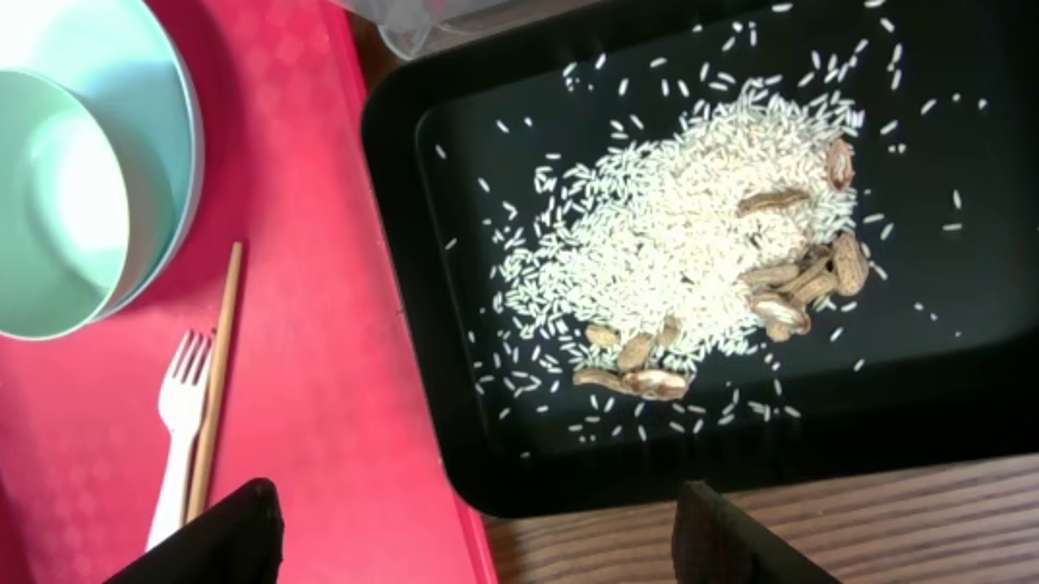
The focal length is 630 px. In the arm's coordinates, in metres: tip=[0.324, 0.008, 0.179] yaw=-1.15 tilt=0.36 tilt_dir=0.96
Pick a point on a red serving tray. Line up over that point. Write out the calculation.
Red serving tray: at (53, 438)
Spot straight below the gripper: (559, 312)
Gap right in the picture: about -0.280 m
Gap up in the picture: about -0.084 m
Picture right, in the arm's axes = (cos(yaw), sin(yaw)) = (cos(-1.15), sin(-1.15)) = (0.408, -0.913)
Picture up, in the arm's axes = (-sin(yaw), cos(yaw)) = (0.913, 0.408)
Move = gap right * picture right + gap up * picture up = -0.280 * (0.408, -0.913) + (-0.084) * (0.913, 0.408) = (-0.191, 0.221) m
New position = tip + move = (0.324, 0.008) + (-0.191, 0.221) = (0.133, 0.229) m
Distance to move = sqrt((-0.191)^2 + 0.221^2) = 0.292 m
Lined up to begin with (within 0.02 m)? 0.292 >= 0.02, so no
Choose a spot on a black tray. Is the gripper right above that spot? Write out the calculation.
Black tray: at (974, 395)
Spot straight below the gripper: (559, 312)
Gap right in the picture: about 0.163 m
Gap up in the picture: about -0.027 m
Picture right, in the arm's axes = (cos(yaw), sin(yaw)) = (cos(-1.15), sin(-1.15)) = (0.408, -0.913)
Picture up, in the arm's axes = (-sin(yaw), cos(yaw)) = (0.913, 0.408)
Move = gap right * picture right + gap up * picture up = 0.163 * (0.408, -0.913) + (-0.027) * (0.913, 0.408) = (0.042, -0.160) m
New position = tip + move = (0.324, 0.008) + (0.042, -0.160) = (0.366, -0.152) m
Distance to move = sqrt(0.042^2 + (-0.160)^2) = 0.165 m
Lined up (within 0.02 m)? 0.165 >= 0.02, so no
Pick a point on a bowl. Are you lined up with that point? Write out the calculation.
Bowl: at (41, 233)
Spot straight below the gripper: (559, 312)
Gap right in the picture: about -0.268 m
Gap up in the picture: about 0.031 m
Picture right, in the arm's axes = (cos(yaw), sin(yaw)) = (cos(-1.15), sin(-1.15)) = (0.408, -0.913)
Picture up, in the arm's axes = (-sin(yaw), cos(yaw)) = (0.913, 0.408)
Move = gap right * picture right + gap up * picture up = -0.268 * (0.408, -0.913) + 0.031 * (0.913, 0.408) = (-0.081, 0.257) m
New position = tip + move = (0.324, 0.008) + (-0.081, 0.257) = (0.243, 0.265) m
Distance to move = sqrt((-0.081)^2 + 0.257^2) = 0.269 m
Lined up (within 0.02 m)? 0.269 >= 0.02, so no
